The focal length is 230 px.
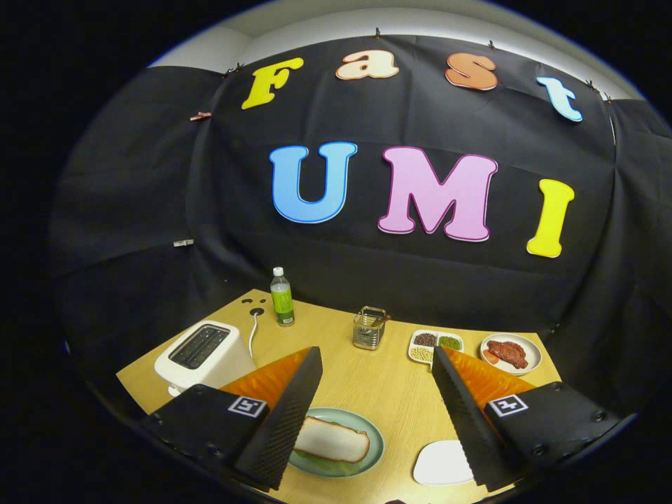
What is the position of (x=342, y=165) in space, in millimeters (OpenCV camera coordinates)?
(11, -318, 693)

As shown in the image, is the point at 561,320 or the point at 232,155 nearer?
the point at 561,320

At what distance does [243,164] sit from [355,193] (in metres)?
0.514

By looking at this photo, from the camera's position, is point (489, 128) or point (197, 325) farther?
point (489, 128)

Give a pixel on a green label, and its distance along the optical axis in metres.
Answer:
(283, 297), 0.664 metres

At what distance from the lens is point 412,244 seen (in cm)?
67.7

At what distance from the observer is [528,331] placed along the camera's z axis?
588 mm

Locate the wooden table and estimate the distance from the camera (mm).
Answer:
(376, 392), 415 mm

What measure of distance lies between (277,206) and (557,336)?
1279mm

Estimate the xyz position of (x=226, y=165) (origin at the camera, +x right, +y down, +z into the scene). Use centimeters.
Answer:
(-50.4, -43.1, 86.9)

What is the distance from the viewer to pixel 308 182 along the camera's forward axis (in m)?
0.751

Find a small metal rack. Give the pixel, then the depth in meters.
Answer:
[369, 327], 0.564 meters

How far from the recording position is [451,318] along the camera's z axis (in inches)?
27.10

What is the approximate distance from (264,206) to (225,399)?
0.842 m

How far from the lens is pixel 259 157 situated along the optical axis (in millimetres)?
799

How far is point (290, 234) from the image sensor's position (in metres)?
0.827

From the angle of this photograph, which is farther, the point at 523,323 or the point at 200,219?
the point at 200,219

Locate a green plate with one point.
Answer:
(376, 447)

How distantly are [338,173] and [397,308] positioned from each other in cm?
55.7

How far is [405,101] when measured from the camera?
56.2cm

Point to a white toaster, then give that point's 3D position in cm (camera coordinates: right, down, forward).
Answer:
[200,353], at (-26.2, 20.2, 32.7)

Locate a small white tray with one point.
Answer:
(442,463)

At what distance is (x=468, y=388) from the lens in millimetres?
77
